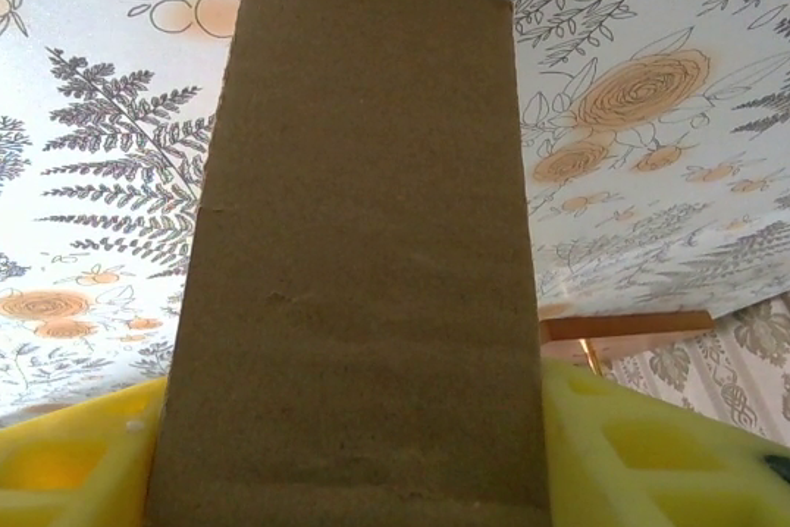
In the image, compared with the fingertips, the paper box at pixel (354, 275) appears higher.
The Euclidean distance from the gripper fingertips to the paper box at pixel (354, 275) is 1 in.
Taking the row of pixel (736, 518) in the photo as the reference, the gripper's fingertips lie above it.
